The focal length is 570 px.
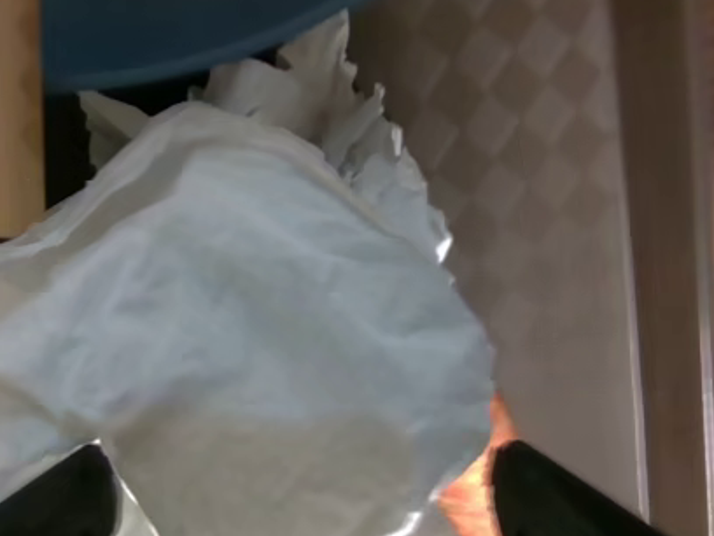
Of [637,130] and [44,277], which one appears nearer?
[44,277]

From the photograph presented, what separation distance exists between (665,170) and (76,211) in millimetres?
157

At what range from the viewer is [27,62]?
0.071 meters

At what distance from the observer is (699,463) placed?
0.181m

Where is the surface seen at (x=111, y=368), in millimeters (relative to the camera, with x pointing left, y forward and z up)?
(37, 82, -15)

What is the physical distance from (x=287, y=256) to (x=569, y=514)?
5.0 cm

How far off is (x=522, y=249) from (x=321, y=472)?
3.80 inches

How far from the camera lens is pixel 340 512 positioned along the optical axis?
91 millimetres

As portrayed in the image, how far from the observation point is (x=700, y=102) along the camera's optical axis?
0.553ft

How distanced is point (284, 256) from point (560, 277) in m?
0.107

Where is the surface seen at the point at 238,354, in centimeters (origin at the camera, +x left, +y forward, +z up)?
(1.8, 8.6, -1.3)

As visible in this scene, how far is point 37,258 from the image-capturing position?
0.076m

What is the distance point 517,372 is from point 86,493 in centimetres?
12.3

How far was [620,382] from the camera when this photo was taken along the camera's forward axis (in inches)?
7.07

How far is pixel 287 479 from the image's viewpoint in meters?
0.089

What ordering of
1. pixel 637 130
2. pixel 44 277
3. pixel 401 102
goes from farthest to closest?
pixel 637 130 > pixel 401 102 > pixel 44 277

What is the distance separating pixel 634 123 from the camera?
0.166 meters

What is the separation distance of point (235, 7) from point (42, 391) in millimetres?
70

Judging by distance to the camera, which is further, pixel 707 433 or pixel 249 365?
pixel 707 433

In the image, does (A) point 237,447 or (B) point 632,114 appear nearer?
(A) point 237,447

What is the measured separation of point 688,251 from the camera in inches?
6.79

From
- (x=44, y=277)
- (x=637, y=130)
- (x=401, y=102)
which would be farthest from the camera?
(x=637, y=130)

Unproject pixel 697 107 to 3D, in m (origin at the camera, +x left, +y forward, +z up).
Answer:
(-0.094, 0.167, 0.044)
